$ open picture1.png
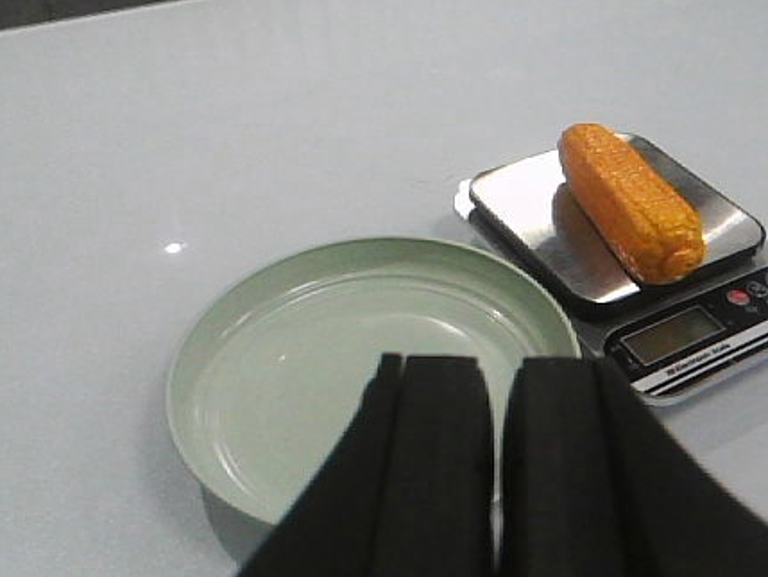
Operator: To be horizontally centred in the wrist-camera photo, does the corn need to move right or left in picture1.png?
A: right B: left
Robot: B: left
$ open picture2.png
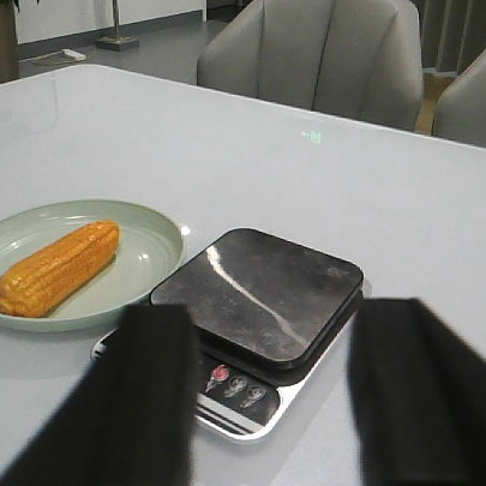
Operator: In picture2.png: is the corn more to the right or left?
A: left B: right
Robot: A: left
